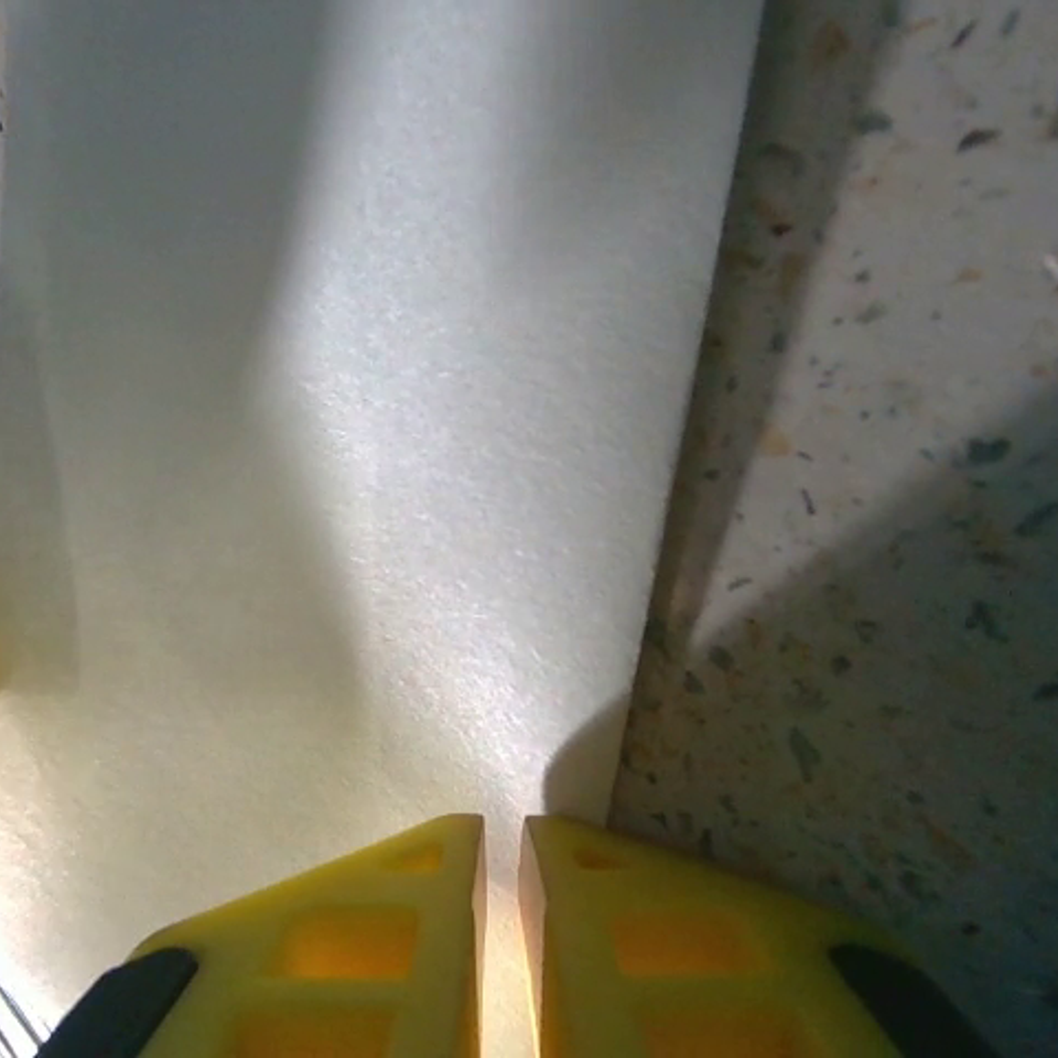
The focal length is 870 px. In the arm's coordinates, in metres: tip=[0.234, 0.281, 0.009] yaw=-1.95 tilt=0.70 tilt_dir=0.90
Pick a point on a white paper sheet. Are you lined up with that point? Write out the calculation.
White paper sheet: at (355, 270)
Going straight down, the gripper lands at: (514, 852)
Gap right in the image ≈ -0.017 m
Gap up in the image ≈ 0.061 m
Image right, in the arm's axes = (cos(yaw), sin(yaw)) = (cos(-1.95), sin(-1.95)) = (-0.370, -0.929)
Image up, in the arm's axes = (-sin(yaw), cos(yaw)) = (0.929, -0.370)
Move = gap right * image right + gap up * image up = -0.017 * (-0.370, -0.929) + 0.061 * (0.929, -0.370) = (0.063, -0.007) m
Target = tip + move = (0.234, 0.281) + (0.063, -0.007) = (0.297, 0.274) m
Distance to move = sqrt(0.063^2 + (-0.007)^2) = 0.063 m
Lined up (within 0.02 m)? 0.063 >= 0.02, so no
